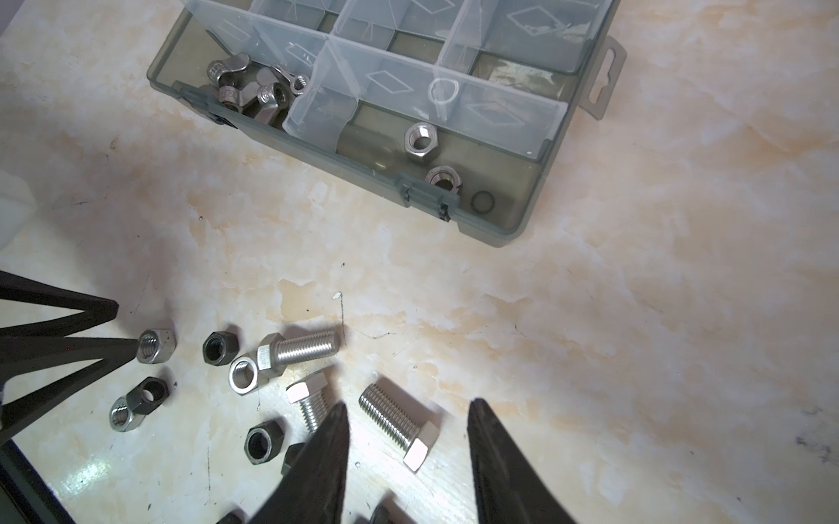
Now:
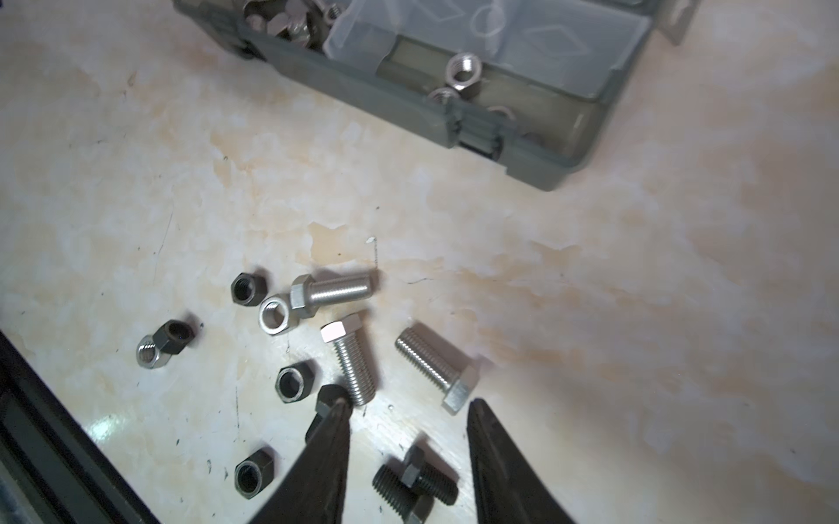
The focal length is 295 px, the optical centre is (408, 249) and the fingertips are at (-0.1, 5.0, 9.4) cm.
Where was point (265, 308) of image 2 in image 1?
[235, 367]
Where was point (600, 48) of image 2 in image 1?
[532, 122]
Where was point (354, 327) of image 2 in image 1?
[319, 386]
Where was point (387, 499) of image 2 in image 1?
out of view
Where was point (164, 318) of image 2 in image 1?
[139, 378]
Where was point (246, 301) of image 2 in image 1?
[217, 360]
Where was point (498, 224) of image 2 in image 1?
[456, 278]
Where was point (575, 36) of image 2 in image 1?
[511, 112]
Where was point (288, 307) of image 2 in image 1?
[256, 367]
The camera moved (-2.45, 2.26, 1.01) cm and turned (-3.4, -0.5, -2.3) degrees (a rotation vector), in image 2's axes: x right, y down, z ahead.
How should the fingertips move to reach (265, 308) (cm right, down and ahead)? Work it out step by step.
In image 1: (235, 367)
Lens distortion: small, but non-square pixels can throw off triangulation
Depth by eye ≈ 20.0 cm
Right of the camera ≈ -9.7 cm
Down from the camera ≈ 3.8 cm
Offset = (right, down, depth) - fingertips = (-9.7, 3.8, 20.0) - (-0.1, 5.0, 9.4) = (-9.6, -1.2, 10.6) cm
Between the fingers? no
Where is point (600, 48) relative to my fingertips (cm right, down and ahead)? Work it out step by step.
In image 1: (532, 122)
Lens distortion: small
Without the rotation = (532, 122) rotated by (3.4, 0.5, 2.3) degrees = (544, 106)
Shift in y = 106 - 48 = 58 px
Pixels from centre = 106 - 249 = -143 px
Depth = (focal length · move down - pixels from centre · move ahead) / shift = (295 · 2.26 - (-143) · 1.01) / 58 = (666.7 - (-144.43)) / 58 = 811.13 / 58 = 14.0 cm
Right of the camera ≈ 9.1 cm
Down from the camera ≈ -8.9 cm
Offset = (right, down, depth) - fingertips = (9.1, -8.9, 14.0) - (-0.1, 5.0, 9.4) = (9.2, -13.9, 4.6) cm
Between the fingers? no
